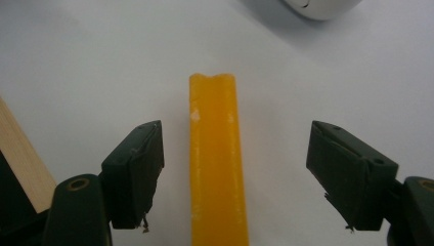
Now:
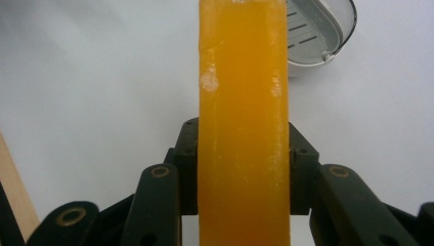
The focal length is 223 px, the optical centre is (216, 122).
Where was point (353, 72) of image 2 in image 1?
[382, 15]
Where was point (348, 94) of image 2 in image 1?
[382, 36]
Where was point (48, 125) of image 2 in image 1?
[66, 96]
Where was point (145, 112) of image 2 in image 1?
[175, 72]
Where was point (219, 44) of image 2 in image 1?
moved
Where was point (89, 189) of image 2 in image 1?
hidden
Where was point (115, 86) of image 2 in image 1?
[137, 49]
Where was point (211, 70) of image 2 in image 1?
moved
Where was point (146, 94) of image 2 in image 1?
[174, 54]
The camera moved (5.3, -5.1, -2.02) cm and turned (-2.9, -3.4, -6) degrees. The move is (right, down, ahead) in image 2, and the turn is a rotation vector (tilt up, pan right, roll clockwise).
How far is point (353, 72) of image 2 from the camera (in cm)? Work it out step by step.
In image 1: (382, 15)
Lens distortion: small
Corrected for the turn = (382, 15) rotated by (2.9, 3.4, 6) degrees = (420, 15)
Shift in x = 420 - 353 = 67 px
Pixels from centre = 420 - 216 = 204 px
Depth = (focal length * move right - pixels from centre * move ahead) / shift = (223 * 5.3 - 204 * (-2.02)) / 67 = (1181.9 - (-412.08)) / 67 = 1593.98 / 67 = 23.8 cm
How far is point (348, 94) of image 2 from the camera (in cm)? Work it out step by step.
In image 1: (382, 36)
Lens distortion: small
Corrected for the turn = (382, 36) rotated by (2.9, 3.4, 6) degrees = (417, 38)
Shift in x = 417 - 348 = 69 px
Pixels from centre = 417 - 216 = 201 px
Depth = (focal length * move right - pixels from centre * move ahead) / shift = (223 * 5.3 - 201 * (-2.02)) / 69 = (1181.9 - (-406.02)) / 69 = 1587.92 / 69 = 23.0 cm
